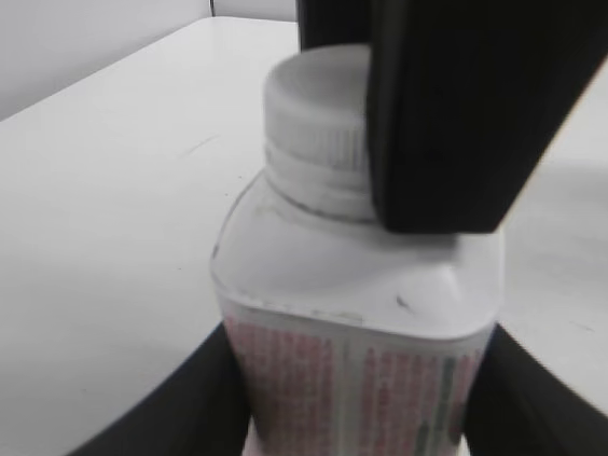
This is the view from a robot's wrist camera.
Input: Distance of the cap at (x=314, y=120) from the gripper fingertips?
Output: approx. 60 mm
